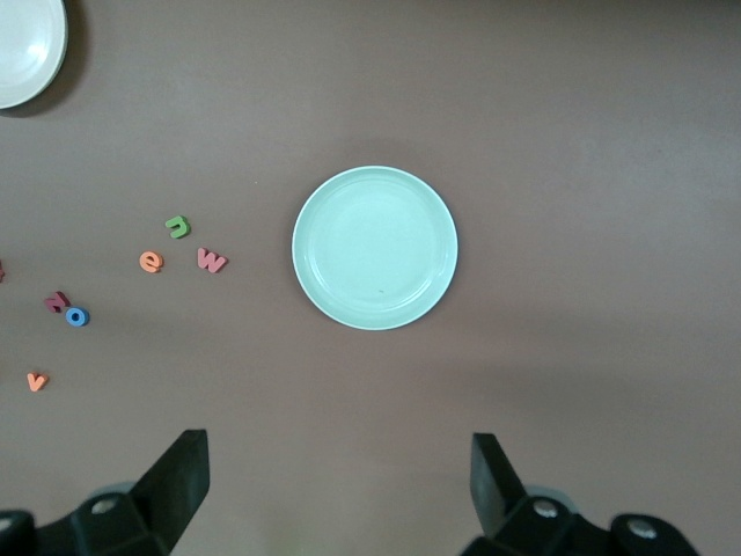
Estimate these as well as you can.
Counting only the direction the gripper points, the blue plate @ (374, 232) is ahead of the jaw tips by 40.3 centimetres.
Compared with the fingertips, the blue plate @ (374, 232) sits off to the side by 1.6 centimetres right.
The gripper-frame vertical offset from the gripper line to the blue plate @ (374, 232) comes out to 7.3 centimetres up.
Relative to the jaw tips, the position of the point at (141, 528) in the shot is lower.
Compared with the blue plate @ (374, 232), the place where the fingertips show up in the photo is lower.
